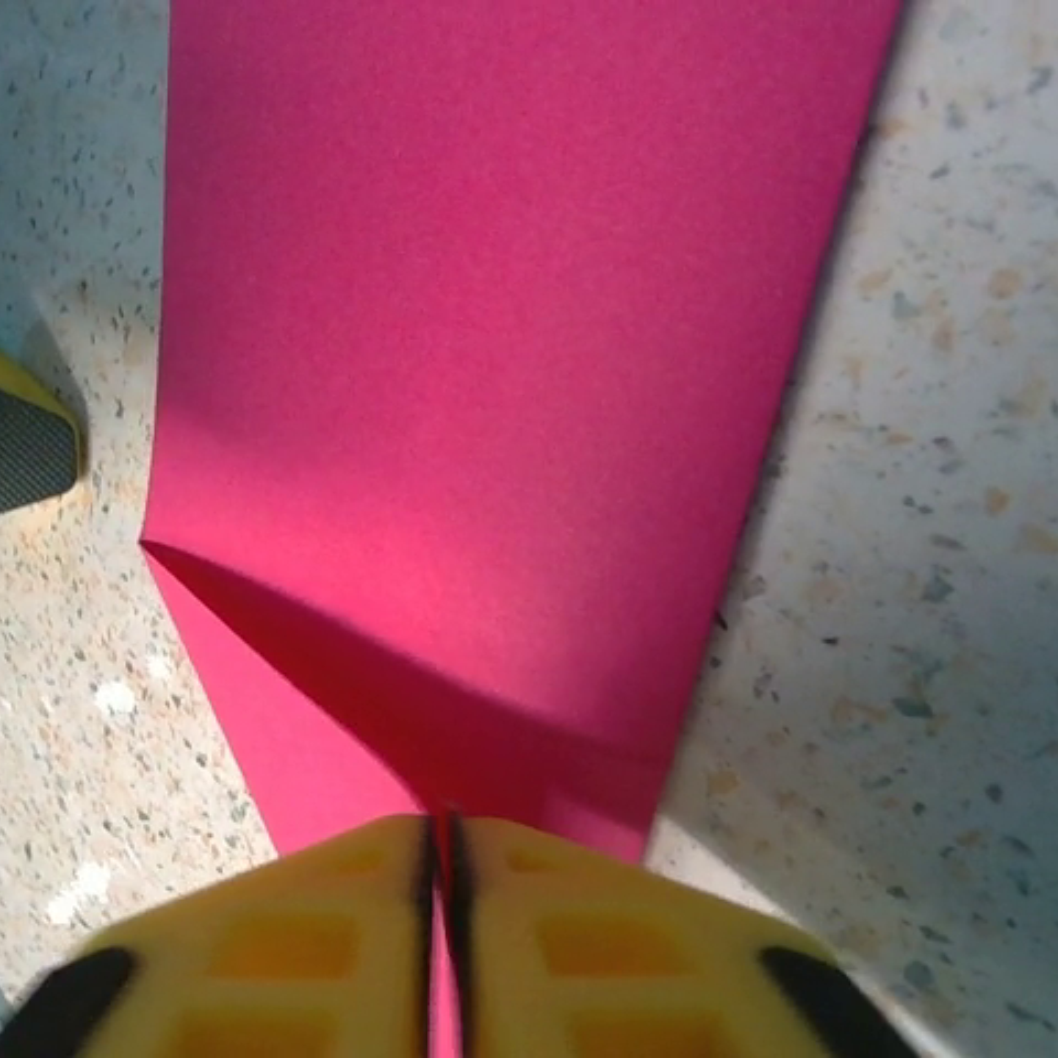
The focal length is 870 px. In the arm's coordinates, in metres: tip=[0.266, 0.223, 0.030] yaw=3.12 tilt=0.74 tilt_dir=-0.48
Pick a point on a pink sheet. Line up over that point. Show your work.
Pink sheet: pixel (494, 252)
Going straight down, the gripper lands at: (537, 798)
Error right in the image ≈ -0.006 m
Error up in the image ≈ 0.066 m
Image right, in the arm's axes = (cos(yaw), sin(yaw)) = (cos(3.12), sin(3.12)) = (-1.000, 0.022)
Image up, in the arm's axes = (-sin(yaw), cos(yaw)) = (-0.022, -1.000)
Move = error right × image right + error up × image up = -0.006 × (-1.000, 0.022) + 0.066 × (-0.022, -1.000) = (0.005, -0.066) m
New position = tip + move = (0.266, 0.223) + (0.005, -0.066) = (0.271, 0.157) m
Distance to move = √(0.005² + (-0.066)²) = 0.066 m
Lined up before moving (within 0.02 m)? 0.066 ≥ 0.02, so no
